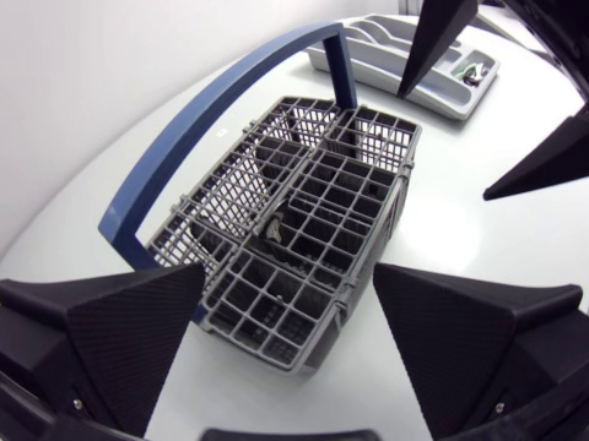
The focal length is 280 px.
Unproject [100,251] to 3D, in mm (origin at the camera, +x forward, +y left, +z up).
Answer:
(363, 307, -56)

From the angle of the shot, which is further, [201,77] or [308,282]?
[201,77]

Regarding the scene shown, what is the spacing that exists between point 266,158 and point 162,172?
0.491ft

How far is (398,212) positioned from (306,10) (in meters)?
0.799

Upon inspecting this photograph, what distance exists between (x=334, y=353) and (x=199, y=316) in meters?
0.143

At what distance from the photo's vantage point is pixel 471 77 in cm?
40.9

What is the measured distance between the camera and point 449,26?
9.2 centimetres

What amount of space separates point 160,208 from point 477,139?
1.625ft

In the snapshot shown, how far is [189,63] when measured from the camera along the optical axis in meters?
0.579

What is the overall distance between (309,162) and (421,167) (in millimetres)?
203

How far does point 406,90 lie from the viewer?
0.127 m

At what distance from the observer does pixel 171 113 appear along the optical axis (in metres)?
0.548

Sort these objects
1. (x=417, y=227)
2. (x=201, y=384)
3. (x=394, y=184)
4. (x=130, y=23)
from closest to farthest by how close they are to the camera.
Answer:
1. (x=394, y=184)
2. (x=201, y=384)
3. (x=417, y=227)
4. (x=130, y=23)

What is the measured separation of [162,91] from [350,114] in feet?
1.804

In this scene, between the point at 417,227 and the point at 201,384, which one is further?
the point at 417,227

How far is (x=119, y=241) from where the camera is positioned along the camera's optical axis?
91 mm

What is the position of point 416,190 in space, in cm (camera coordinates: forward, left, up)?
(31.9, -15.1, 3.5)

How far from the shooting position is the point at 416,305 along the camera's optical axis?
75mm

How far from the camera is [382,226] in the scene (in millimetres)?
173

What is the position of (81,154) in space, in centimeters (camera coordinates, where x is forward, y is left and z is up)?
(50.6, 50.6, 14.6)

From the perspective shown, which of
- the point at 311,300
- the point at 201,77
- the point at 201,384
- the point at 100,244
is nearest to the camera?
the point at 311,300

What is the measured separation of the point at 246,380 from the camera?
238mm

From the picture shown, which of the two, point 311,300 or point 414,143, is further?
point 414,143
